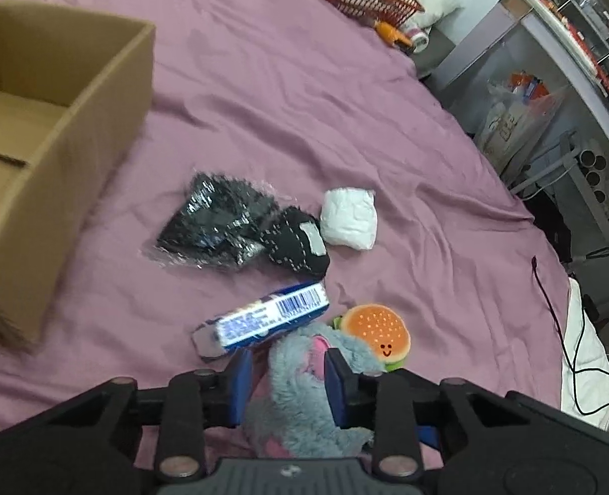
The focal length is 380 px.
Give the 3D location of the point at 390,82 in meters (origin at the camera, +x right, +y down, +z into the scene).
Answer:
(0.114, -0.218, 0.451)

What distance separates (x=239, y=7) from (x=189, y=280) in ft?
1.17

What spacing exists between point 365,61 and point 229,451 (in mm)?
466

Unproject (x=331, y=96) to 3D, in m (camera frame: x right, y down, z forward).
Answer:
(0.029, -0.159, 0.372)

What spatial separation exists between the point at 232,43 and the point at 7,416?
383 mm

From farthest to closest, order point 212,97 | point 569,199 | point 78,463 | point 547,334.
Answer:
point 569,199 > point 547,334 > point 212,97 > point 78,463

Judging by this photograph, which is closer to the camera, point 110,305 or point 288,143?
point 110,305

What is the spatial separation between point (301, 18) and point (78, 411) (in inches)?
19.76

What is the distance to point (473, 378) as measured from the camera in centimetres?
30.0

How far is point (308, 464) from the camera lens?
0.06 meters

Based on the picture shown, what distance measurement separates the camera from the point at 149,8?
12.81 inches

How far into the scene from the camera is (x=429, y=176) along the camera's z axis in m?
0.40

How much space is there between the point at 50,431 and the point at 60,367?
0.14 meters

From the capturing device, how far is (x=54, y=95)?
225 mm

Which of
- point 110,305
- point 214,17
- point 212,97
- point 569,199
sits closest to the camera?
point 110,305

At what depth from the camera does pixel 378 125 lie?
0.39 metres

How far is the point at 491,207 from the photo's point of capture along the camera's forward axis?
1.388 feet

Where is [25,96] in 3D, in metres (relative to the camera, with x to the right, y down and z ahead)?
(-0.224, -0.127, 0.223)

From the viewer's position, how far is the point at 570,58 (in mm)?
375

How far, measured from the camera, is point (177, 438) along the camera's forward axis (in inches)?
2.55

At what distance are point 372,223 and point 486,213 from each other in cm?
23.0

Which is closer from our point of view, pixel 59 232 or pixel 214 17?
pixel 59 232
